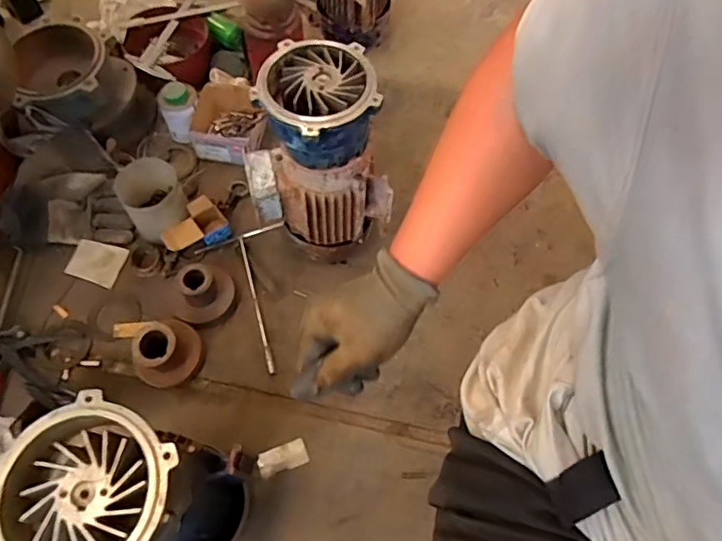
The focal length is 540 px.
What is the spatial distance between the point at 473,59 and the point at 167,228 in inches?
34.45

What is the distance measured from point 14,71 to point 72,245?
384 millimetres

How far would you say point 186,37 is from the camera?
1359mm

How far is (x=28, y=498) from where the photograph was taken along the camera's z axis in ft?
1.610

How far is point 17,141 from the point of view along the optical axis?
1056 mm

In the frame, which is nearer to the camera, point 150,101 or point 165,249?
point 165,249

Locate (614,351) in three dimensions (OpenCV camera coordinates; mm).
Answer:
(146, 47, 320)

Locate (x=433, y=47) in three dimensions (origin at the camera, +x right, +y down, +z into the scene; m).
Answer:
(0.186, -0.574, 1.410)

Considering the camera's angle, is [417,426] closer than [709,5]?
No

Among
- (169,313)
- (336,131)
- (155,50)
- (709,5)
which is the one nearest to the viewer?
(709,5)

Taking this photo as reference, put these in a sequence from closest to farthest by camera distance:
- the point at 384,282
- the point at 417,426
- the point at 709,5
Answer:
the point at 709,5 < the point at 384,282 < the point at 417,426

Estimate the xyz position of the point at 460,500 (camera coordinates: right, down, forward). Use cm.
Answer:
(7.9, 18.4, 43.7)

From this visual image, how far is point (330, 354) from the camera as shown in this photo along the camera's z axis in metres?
0.486

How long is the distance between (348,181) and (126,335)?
0.514 metres

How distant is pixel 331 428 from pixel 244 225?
43.7cm

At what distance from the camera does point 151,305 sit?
1.038m

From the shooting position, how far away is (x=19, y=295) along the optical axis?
1011mm

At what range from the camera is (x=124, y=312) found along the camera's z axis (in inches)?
40.11

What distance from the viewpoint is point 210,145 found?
1.153m

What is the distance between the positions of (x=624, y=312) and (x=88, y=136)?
43.82 inches

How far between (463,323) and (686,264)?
2.628 ft

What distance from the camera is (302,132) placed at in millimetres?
709

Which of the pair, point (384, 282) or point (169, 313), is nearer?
point (384, 282)
